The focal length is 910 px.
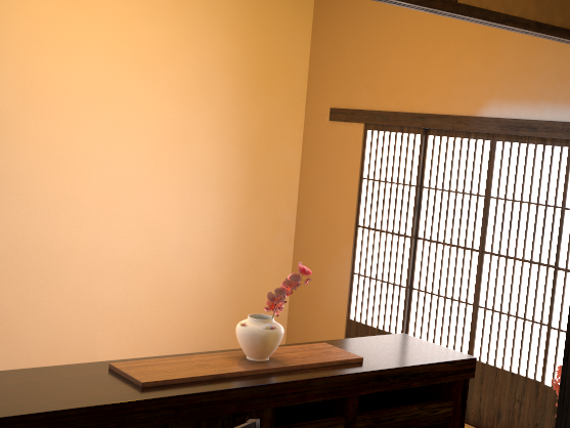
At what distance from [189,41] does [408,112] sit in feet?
5.80

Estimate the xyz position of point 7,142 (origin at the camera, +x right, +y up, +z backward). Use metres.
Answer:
(-1.87, 0.48, -6.37)

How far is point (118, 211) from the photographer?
6895 millimetres

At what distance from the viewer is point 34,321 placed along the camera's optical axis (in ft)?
21.8

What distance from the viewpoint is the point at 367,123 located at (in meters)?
7.06

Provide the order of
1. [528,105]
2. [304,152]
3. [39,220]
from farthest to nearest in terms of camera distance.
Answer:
[304,152], [39,220], [528,105]

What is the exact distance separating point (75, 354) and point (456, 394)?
12.2 ft

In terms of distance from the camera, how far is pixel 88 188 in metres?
6.74

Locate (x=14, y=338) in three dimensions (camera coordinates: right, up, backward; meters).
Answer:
(-1.89, -0.88, -6.57)

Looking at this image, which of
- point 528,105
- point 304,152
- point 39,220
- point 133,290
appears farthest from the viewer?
point 304,152

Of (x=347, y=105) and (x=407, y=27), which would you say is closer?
(x=407, y=27)

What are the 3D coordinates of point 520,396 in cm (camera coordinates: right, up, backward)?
(154, -120, -583)

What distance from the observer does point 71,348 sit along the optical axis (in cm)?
682

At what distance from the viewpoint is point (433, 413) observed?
3.87m

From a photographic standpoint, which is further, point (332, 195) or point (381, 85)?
point (332, 195)

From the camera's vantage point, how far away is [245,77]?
7373 millimetres

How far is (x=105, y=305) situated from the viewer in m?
6.93

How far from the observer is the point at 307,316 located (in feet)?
25.2

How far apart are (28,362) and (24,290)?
53cm

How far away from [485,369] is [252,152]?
2667mm

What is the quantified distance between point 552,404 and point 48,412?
12.1ft

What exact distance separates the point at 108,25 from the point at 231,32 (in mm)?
1022

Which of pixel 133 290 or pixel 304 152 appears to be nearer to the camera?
pixel 133 290
